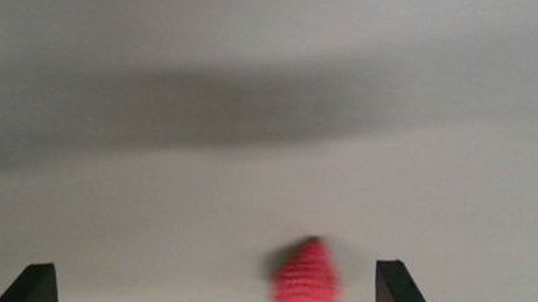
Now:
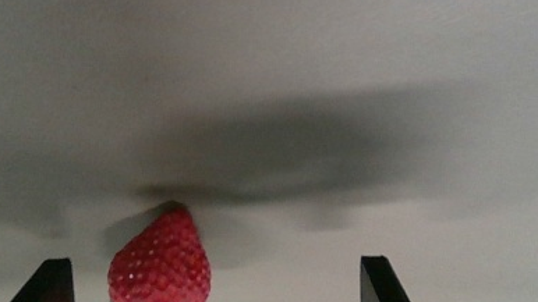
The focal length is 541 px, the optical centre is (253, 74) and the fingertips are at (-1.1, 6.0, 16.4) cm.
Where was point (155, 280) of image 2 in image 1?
[304, 284]
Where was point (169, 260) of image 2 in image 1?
[313, 270]
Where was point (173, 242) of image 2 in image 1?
[314, 259]
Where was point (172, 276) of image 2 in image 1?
[315, 280]
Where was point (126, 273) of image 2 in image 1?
[285, 280]
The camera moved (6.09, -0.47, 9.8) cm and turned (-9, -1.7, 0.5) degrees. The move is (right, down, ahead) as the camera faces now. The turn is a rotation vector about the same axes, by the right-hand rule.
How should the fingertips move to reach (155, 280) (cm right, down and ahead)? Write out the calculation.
In image 1: (304, 284)
Lens distortion: small
With the camera's turn undone = (304, 284) rotated by (9, 1.7, -0.5) degrees = (319, 191)
Parallax in x = 319 - 155 = 164 px
Pixels from centre = 319 - 253 = 66 px
Depth = (focal length · move right - pixels from centre · move ahead) / parallax = (541 · 6.09 - 66 · 9.8) / 164 = (3294.69 - 646.8) / 164 = 2647.89 / 164 = 16.1 cm
Right of the camera = (x - centre x) · depth / focal length = (155 - 253) · 16.1 / 541 = -2.9 cm
Down from the camera = (y - centre y) · depth / focal length = (280 - 74) · 16.1 / 541 = 6.1 cm
Offset = (right, down, depth) - fingertips = (-2.9, 6.1, 16.1) - (-1.1, 6.0, 16.4) = (-1.8, 0.1, -0.3) cm
Between the fingers? yes
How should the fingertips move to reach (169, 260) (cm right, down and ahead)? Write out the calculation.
In image 1: (313, 270)
Lens distortion: small
With the camera's turn undone = (313, 270) rotated by (9, 1.7, -0.5) degrees = (328, 178)
Parallax in x = 328 - 169 = 159 px
Pixels from centre = 328 - 253 = 75 px
Depth = (focal length · move right - pixels from centre · move ahead) / parallax = (541 · 6.09 - 75 · 9.8) / 159 = (3294.69 - 735) / 159 = 2559.69 / 159 = 16.1 cm
Right of the camera = (x - centre x) · depth / focal length = (169 - 253) · 16.1 / 541 = -2.5 cm
Down from the camera = (y - centre y) · depth / focal length = (260 - 74) · 16.1 / 541 = 5.5 cm
Offset = (right, down, depth) - fingertips = (-2.5, 5.5, 16.1) - (-1.1, 6.0, 16.4) = (-1.4, -0.5, -0.3) cm
Between the fingers? yes
